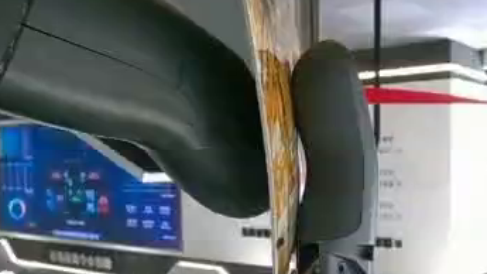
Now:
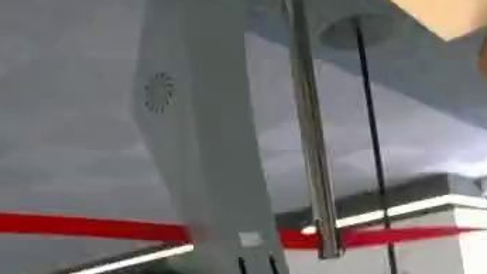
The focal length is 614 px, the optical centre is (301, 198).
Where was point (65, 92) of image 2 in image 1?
out of view
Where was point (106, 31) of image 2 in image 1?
out of view
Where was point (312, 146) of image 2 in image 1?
out of view
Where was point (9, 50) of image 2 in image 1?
out of view
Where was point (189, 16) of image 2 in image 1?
out of view
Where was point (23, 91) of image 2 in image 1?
out of view
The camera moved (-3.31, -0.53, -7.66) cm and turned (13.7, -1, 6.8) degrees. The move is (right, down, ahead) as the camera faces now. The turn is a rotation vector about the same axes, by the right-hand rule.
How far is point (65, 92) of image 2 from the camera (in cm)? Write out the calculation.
In image 1: out of view, so can't triangulate
Depth ~ 257.4 cm
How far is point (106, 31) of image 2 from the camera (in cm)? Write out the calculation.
In image 1: out of view, so can't triangulate
Depth ~ 211.5 cm
